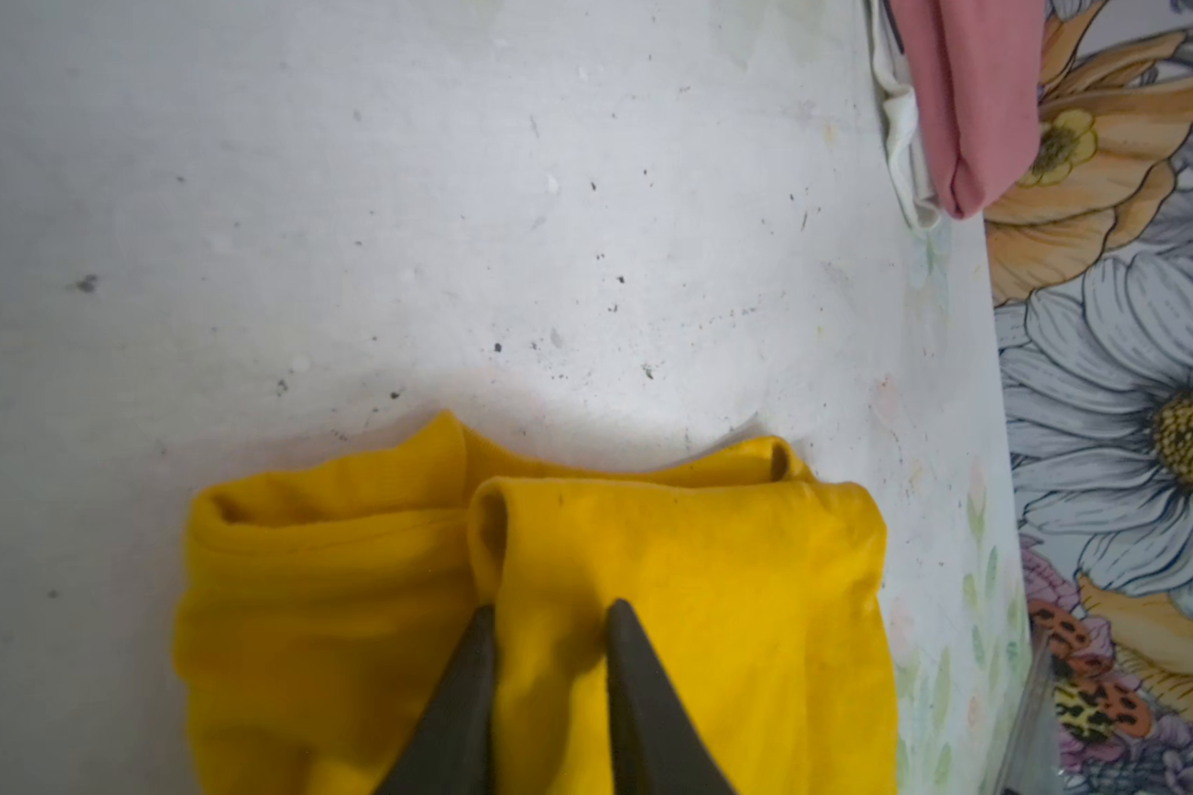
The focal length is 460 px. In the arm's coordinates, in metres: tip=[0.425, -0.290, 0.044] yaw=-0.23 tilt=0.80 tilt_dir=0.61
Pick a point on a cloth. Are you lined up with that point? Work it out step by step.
Cloth: pixel (345, 559)
Where the gripper would land, going straight down: (551, 635)
Gap right in the picture ~ -0.037 m
Gap up in the picture ~ 0.017 m
Picture right, in the arm's axes = (cos(yaw), sin(yaw)) = (cos(-0.23), sin(-0.23)) = (0.974, -0.228)
Picture up, in the arm's axes = (-sin(yaw), cos(yaw)) = (0.228, 0.974)
Move = gap right * picture right + gap up * picture up = -0.037 * (0.974, -0.228) + 0.017 * (0.228, 0.974) = (-0.032, 0.025) m
Goal = tip + move = (0.425, -0.290) + (-0.032, 0.025) = (0.393, -0.265) m
Length of the move = sqrt((-0.032)**2 + 0.025**2) = 0.041 m
Lined up (within 0.02 m)? 0.041 >= 0.02, so no
